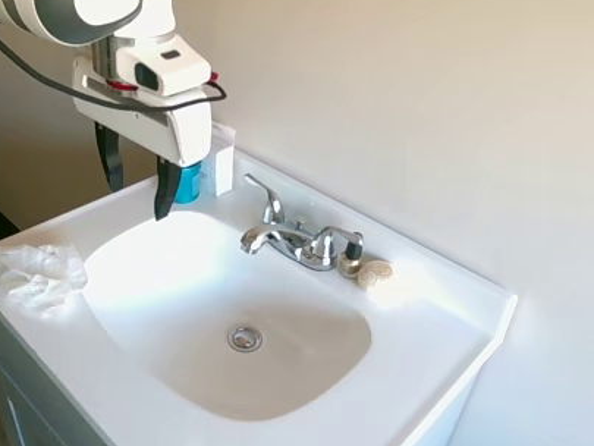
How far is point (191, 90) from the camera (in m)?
0.571
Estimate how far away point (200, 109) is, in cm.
58.1
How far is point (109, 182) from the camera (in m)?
0.723
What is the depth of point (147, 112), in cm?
60.7
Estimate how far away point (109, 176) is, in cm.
71.8
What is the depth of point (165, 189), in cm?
65.4
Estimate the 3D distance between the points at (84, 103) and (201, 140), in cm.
17.4
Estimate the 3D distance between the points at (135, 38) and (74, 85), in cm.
15.4
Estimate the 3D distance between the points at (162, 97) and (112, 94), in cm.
9.8
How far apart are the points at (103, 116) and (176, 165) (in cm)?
10.6
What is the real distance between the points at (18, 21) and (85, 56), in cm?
15.7
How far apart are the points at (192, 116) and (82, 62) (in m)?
0.166
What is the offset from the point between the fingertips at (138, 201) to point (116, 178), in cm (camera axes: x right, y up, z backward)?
-2.9, 3.0, -1.1
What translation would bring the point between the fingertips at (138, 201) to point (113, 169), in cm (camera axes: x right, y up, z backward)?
-3.1, 4.0, 0.0
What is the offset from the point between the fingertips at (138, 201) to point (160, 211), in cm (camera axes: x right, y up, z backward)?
3.2, -1.3, 3.9
